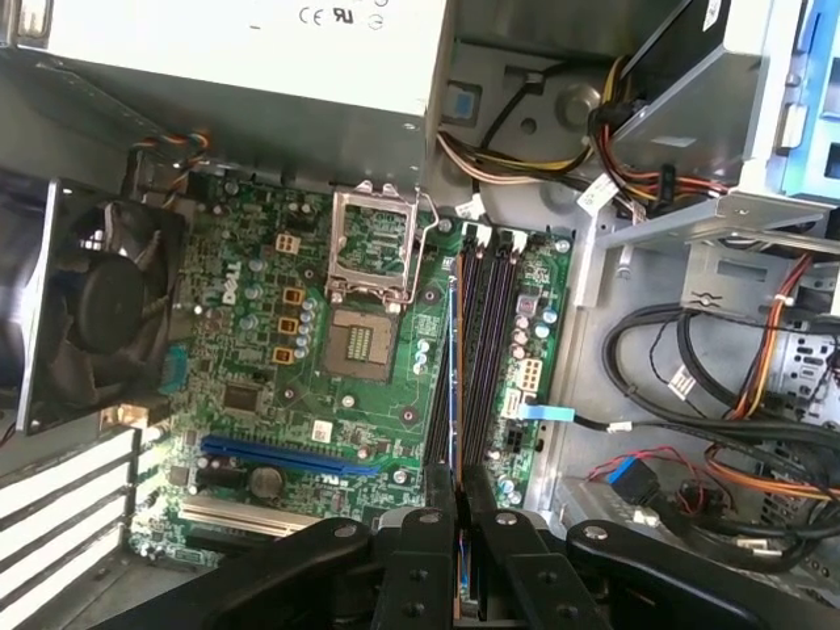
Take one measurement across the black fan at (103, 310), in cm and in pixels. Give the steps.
Actual span ≈ 9.0 cm
Edge pixels: (82, 414), (127, 202)
Span in pixels = sqrt((127 - 82)^2 + (414 - 202)^2) = 217 px
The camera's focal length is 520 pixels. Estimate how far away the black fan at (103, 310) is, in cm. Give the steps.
Distance = focal length * actual span / span in pixels = 520 * 9.0 / 217 = 21.6 cm
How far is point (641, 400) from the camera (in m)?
0.316
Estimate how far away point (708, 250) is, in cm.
27.2
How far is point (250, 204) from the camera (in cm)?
31.6
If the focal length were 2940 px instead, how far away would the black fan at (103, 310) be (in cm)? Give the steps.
Distance = focal length * actual span / span in pixels = 2940 * 9.0 / 217 = 121.9 cm
